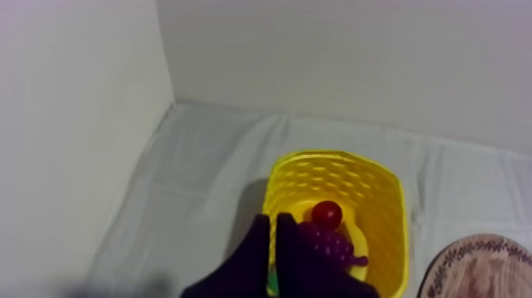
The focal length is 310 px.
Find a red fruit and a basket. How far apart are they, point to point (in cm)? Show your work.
Red fruit: at (326, 213), depth ≈ 46.7 cm
Basket: at (341, 170), depth ≈ 46.2 cm
Difference across the image ≈ 7.2 cm
Depth difference = 46.7 − 46.2 = 0.5 cm
Straight-line distance = √(difference across the image² + depth difference²) = √(7.2² + 0.5²) = 7.2 cm
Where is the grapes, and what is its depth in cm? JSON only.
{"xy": [328, 242], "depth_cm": 38.3}
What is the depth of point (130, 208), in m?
0.511
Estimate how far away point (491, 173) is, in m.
0.543
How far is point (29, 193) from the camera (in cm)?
29.8
